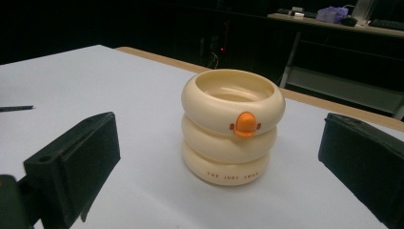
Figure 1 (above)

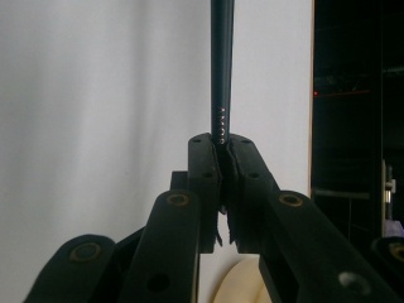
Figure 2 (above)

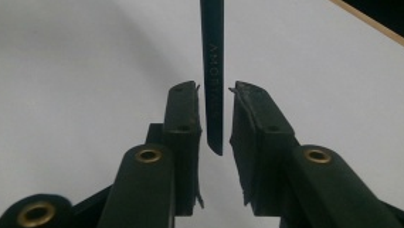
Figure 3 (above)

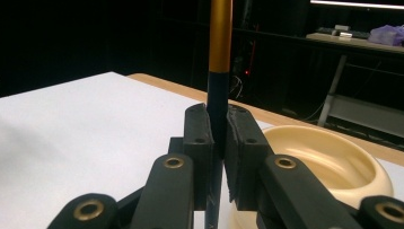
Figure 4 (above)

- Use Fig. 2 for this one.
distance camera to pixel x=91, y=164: 128 millimeters
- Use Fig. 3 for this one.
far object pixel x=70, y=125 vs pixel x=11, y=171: pixel x=70, y=125
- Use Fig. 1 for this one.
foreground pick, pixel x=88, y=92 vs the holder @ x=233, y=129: the holder @ x=233, y=129
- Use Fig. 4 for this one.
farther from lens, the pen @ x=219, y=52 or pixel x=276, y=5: pixel x=276, y=5
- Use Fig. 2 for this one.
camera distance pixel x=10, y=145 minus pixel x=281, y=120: -232 millimeters
